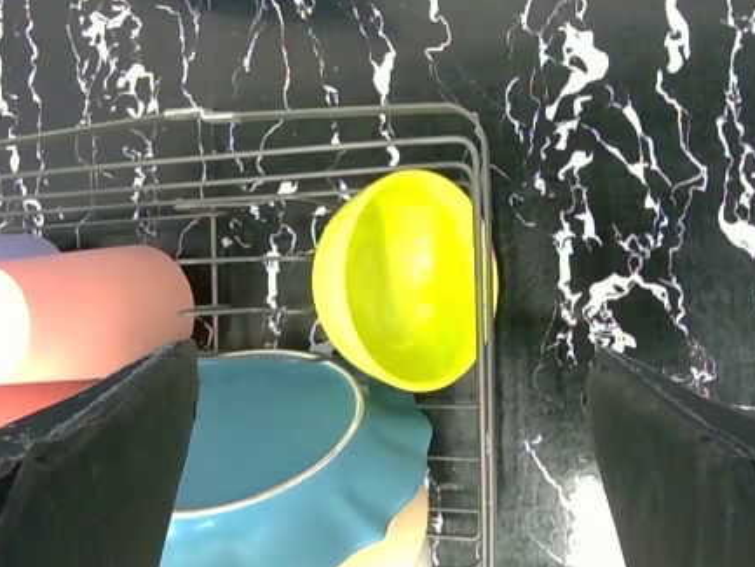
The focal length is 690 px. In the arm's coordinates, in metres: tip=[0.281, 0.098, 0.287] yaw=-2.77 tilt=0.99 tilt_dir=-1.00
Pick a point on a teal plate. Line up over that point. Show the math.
Teal plate: pixel (306, 452)
Where the gripper would land: (524, 340)
Offset right in the image ~ -0.086 m
Offset up in the image ~ -0.049 m
Image right, in the arm's axes = (cos(yaw), sin(yaw)) = (cos(-2.77), sin(-2.77)) = (-0.932, -0.363)
Image up, in the arm's axes = (-sin(yaw), cos(yaw)) = (0.363, -0.932)
Move = offset right * image right + offset up * image up = -0.086 * (-0.932, -0.363) + (-0.049) * (0.363, -0.932) = (0.062, 0.077) m
Goal = tip + move = (0.281, 0.098) + (0.062, 0.077) = (0.343, 0.175) m
Length of the move = sqrt(0.062**2 + 0.077**2) = 0.099 m
Lined up before moving (within 0.02 m)? 0.099 >= 0.02, so no
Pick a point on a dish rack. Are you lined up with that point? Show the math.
Dish rack: pixel (248, 191)
Where the gripper would land: (524, 340)
Offset right in the image ~ -0.183 m
Offset up in the image ~ 0.103 m
Image right, in the arm's axes = (cos(yaw), sin(yaw)) = (cos(-2.77), sin(-2.77)) = (-0.932, -0.363)
Image up, in the arm's axes = (-sin(yaw), cos(yaw)) = (0.363, -0.932)
Move = offset right * image right + offset up * image up = -0.183 * (-0.932, -0.363) + 0.103 * (0.363, -0.932) = (0.208, -0.030) m
Goal = tip + move = (0.281, 0.098) + (0.208, -0.030) = (0.489, 0.068) m
Length of the move = sqrt(0.208**2 + (-0.030)**2) = 0.210 m
Lined up (within 0.02 m)? 0.210 >= 0.02, so no
